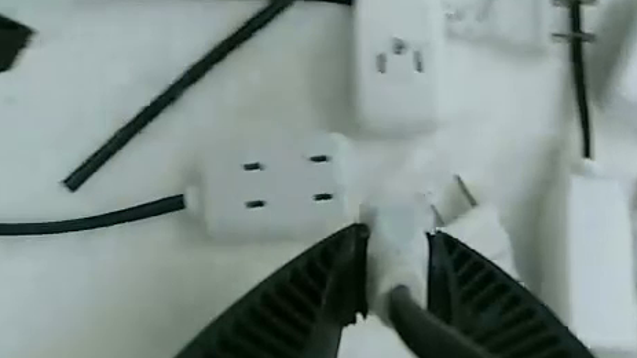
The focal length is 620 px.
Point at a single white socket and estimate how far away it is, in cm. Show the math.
Pixel: (396, 54)
Opposite edges: (352, 44), (438, 44)
Size in the image = 438 - 352 = 86 px
Real size ≈ 2.8 cm
Depth = focal length × real size / size in the image = 620 × 2.8 / 86 = 20.2 cm
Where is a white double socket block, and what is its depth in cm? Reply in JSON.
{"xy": [270, 193], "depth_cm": 21.4}
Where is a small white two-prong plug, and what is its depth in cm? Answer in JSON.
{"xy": [396, 218], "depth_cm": 13.4}
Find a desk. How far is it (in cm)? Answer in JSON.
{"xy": [113, 324], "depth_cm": 20.7}
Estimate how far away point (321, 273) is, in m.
0.117
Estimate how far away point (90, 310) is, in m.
0.209
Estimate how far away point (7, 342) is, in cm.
20.8
